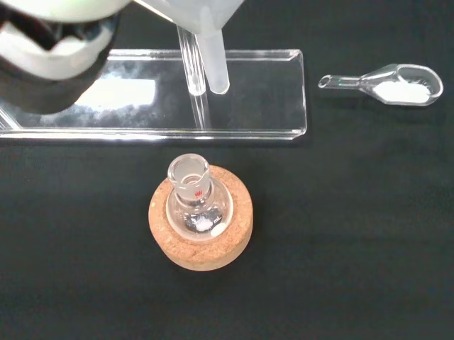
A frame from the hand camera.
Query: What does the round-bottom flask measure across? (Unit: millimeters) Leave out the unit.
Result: 47
